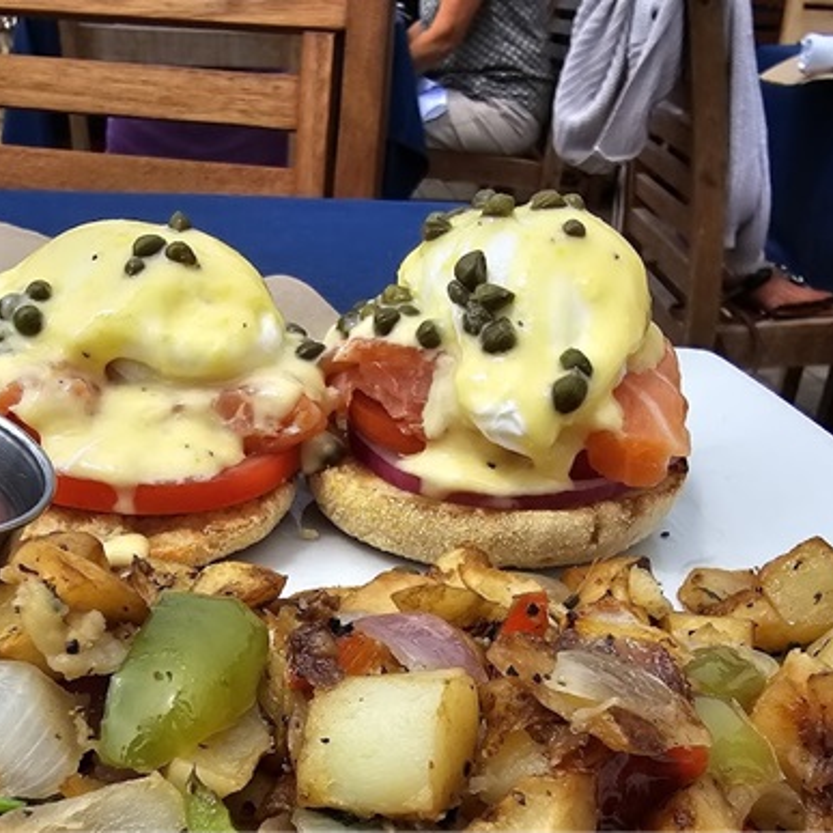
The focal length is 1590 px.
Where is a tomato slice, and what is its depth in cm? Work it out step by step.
Position in the image: (186, 491)
Edges: (57, 504), (295, 472)
Size in the image = sqrt((295 - 57)^2 + (504 - 472)^2) = 240 px
Real size: about 5.5 cm
Distance = focal length * real size / size in the image = 1590 * 5.5 / 240 = 36.4 cm
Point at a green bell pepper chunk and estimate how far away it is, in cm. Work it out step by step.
Position in the image: (181, 679)
Edges: (110, 765), (244, 605)
Size in the image = sqrt((244 - 110)^2 + (765 - 605)^2) = 209 px
Real size: about 3.5 cm
Distance = focal length * real size / size in the image = 1590 * 3.5 / 209 = 26.6 cm
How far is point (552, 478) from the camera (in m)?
0.374
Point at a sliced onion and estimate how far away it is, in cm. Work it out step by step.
Position in the image: (481, 500)
Edges: (354, 455), (631, 489)
Size in the image = sqrt((631 - 354)^2 + (489 - 455)^2) = 279 px
Real size: about 6.7 cm
Distance = focal length * real size / size in the image = 1590 * 6.7 / 279 = 38.2 cm
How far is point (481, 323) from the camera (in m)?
0.371
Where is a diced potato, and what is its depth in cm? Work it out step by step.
Position in the image: (388, 743)
Edges: (298, 775), (478, 713)
Size in the image = sqrt((478 - 298)^2 + (775 - 713)^2) = 190 px
Real size: about 3.2 cm
Distance = focal length * real size / size in the image = 1590 * 3.2 / 190 = 26.8 cm
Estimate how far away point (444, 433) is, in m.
0.379
